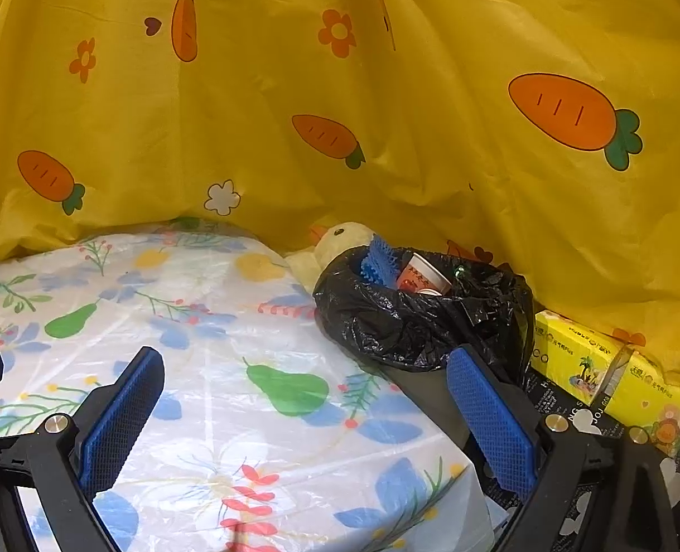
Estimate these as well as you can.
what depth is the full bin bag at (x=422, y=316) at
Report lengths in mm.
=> 302 millimeters.
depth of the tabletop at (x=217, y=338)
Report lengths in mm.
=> 364 millimeters.
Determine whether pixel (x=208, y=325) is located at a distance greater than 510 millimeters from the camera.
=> No.
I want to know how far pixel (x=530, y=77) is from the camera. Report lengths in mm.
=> 300 millimeters.
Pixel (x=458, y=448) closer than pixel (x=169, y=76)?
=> Yes.
